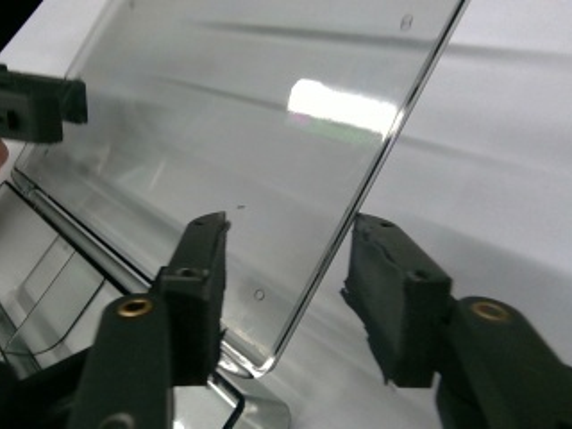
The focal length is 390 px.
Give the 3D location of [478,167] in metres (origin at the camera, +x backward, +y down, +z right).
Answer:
(-0.148, -0.017, 0.070)

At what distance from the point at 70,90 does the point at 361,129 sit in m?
0.156

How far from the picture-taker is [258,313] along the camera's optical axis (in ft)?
0.504

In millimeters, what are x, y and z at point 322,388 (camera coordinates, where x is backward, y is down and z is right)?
(-132, 59, 12)

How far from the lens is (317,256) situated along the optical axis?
15.6cm

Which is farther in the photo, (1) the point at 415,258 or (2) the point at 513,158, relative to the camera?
(2) the point at 513,158

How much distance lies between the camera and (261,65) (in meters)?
0.225

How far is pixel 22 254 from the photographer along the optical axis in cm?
23.2

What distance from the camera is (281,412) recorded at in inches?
4.85

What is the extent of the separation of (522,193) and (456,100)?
0.158ft

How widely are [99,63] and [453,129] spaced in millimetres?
286

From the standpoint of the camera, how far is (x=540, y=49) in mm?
161

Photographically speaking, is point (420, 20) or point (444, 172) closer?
point (444, 172)

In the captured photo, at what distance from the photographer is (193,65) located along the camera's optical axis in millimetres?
253

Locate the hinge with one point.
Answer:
[86, 242]

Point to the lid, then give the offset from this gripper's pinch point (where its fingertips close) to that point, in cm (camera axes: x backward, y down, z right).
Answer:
(247, 126), offset (-9.3, -5.4, -1.9)

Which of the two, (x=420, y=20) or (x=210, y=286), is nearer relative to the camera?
(x=210, y=286)

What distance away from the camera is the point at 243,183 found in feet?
0.618

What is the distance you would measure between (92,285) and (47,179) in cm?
11.7
